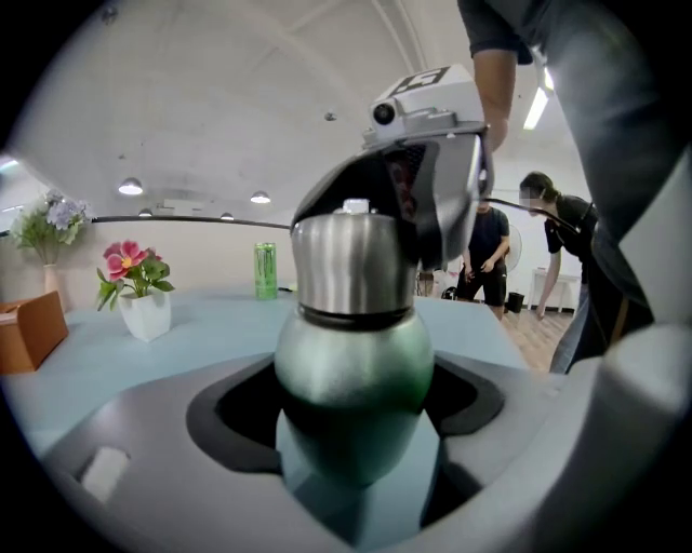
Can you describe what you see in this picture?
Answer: A wide-angle view shows a shiny metallic object with a rounded green-tinted lower part between gripper jaws, above a light blue table with potted flowers, a green can and a brown box, with people in the background.
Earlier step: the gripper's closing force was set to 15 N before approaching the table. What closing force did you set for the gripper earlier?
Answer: 15 N
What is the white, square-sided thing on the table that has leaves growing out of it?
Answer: It is a flower pot holding a plant with pinkish-red flowers.
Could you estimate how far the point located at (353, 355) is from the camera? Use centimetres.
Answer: About 6.4 centimetres
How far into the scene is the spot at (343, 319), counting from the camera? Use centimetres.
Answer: About 6.7 centimetres
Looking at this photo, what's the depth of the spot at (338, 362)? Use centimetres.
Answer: About 6.4 centimetres
